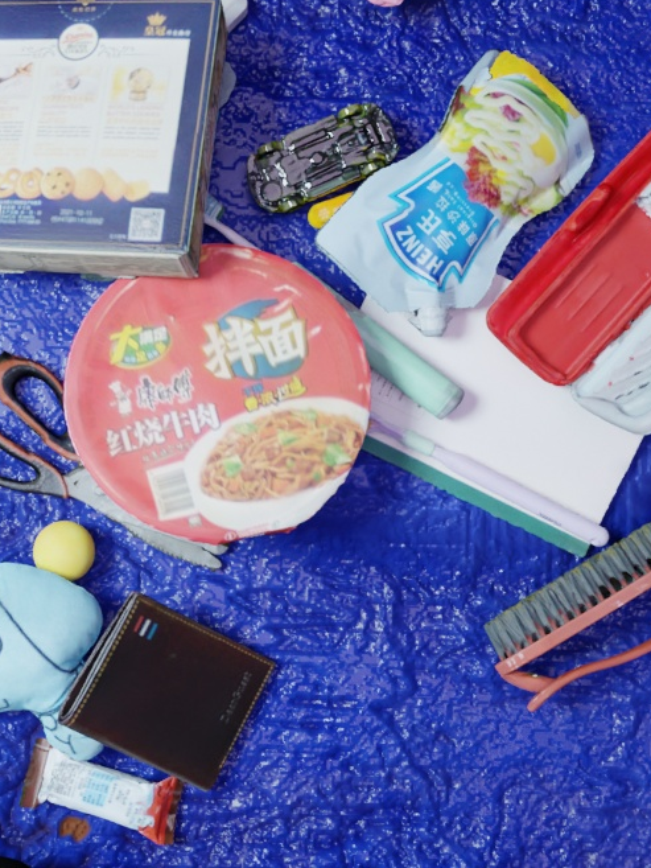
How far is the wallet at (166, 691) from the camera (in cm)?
77.7
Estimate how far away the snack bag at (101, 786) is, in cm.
79.2
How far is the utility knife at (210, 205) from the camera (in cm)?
82.8
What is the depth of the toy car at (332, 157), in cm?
82.0
